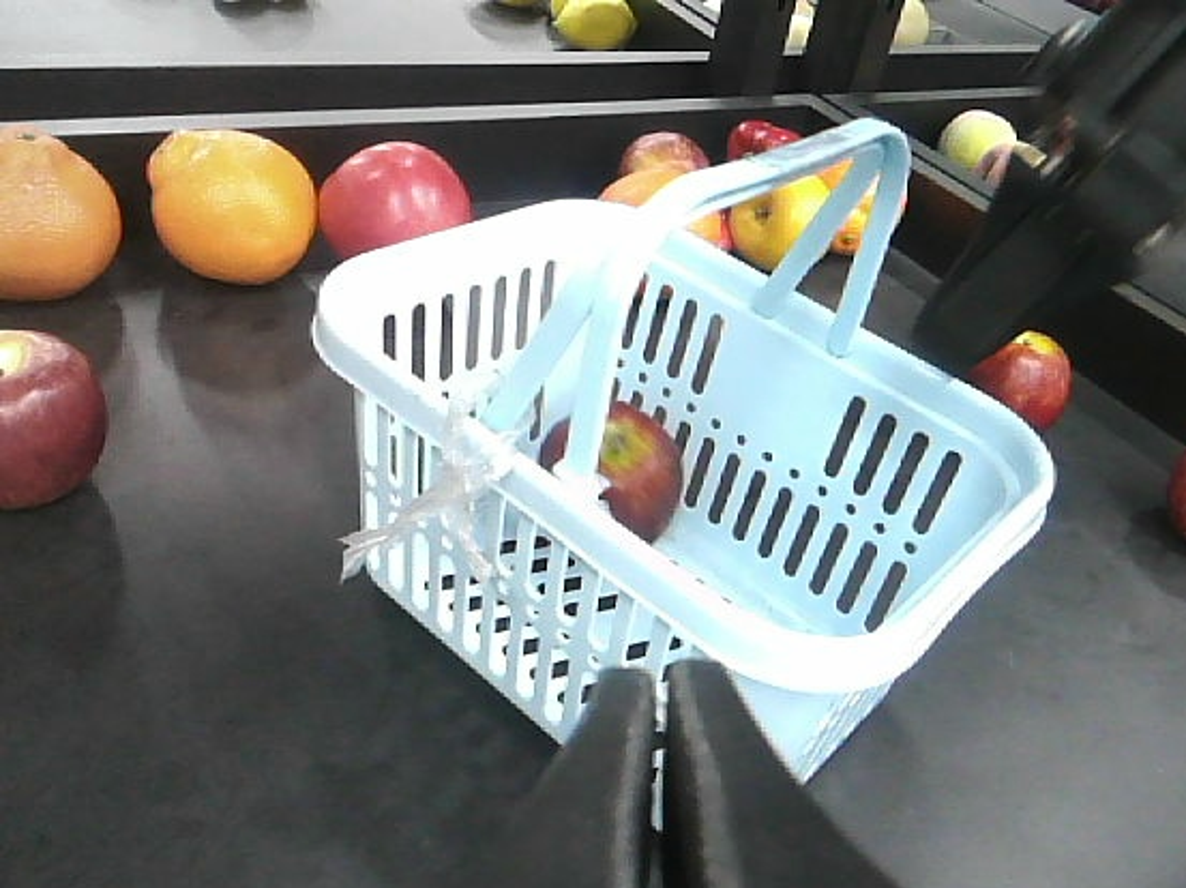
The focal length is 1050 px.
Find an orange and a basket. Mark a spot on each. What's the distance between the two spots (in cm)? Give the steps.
Orange: at (236, 202), depth ≈ 62.9 cm
Basket: at (861, 487), depth ≈ 51.0 cm
Gap across the image ≈ 38.5 cm
Depth gap = 62.9 − 51.0 = 11.9 cm
Total distance = √(gap across the image² + depth gap²) = √(38.5² + 11.9²) = 40.3 cm
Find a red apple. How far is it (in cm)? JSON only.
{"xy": [640, 460], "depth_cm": 49.1}
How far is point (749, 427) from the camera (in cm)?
52.1
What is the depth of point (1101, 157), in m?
0.312
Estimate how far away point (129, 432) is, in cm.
55.3
